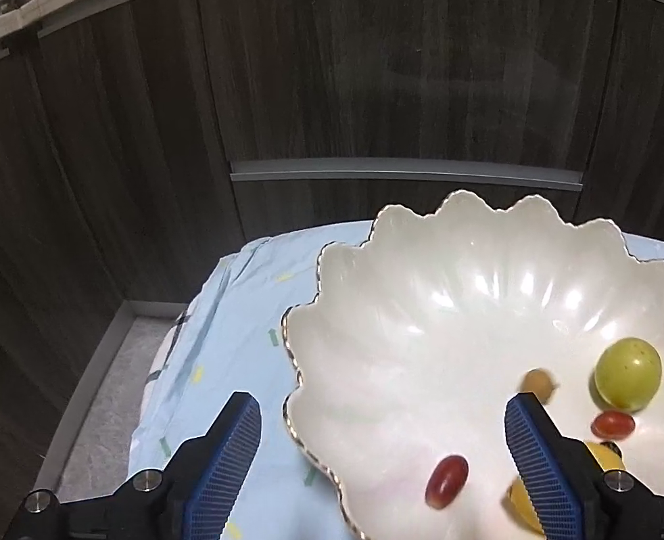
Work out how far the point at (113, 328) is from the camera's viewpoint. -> 91.8cm from the camera.
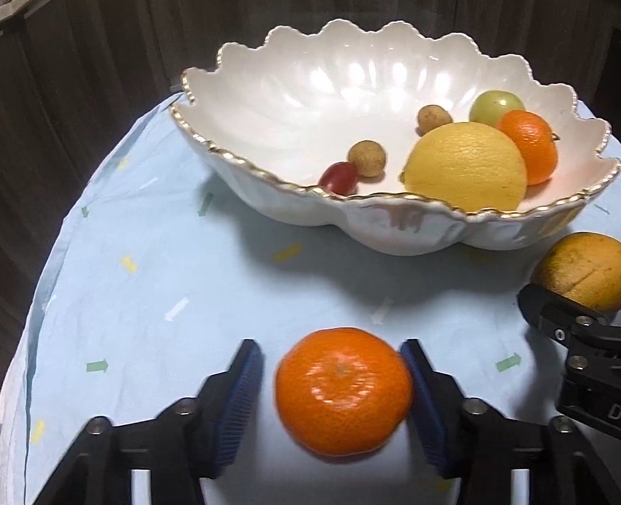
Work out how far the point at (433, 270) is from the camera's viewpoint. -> 14.7cm from the camera.
